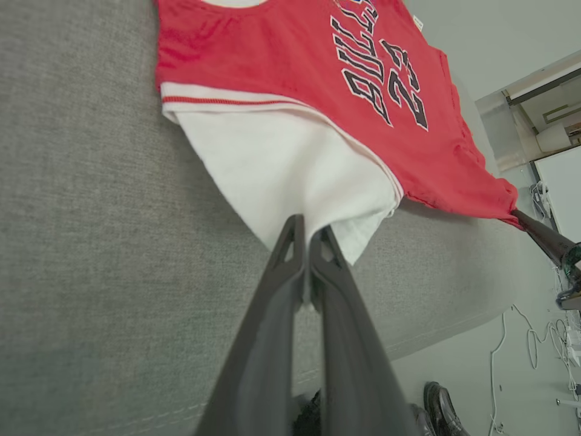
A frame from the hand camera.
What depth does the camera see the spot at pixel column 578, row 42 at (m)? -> 0.824 m.
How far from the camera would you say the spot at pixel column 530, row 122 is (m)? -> 3.753 m.
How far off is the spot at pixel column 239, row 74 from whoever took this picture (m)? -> 0.163 m.
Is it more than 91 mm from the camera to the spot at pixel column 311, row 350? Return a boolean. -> True
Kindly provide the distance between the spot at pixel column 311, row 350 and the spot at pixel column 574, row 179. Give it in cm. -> 388.5 cm.
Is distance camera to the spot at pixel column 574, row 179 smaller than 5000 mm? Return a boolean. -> True
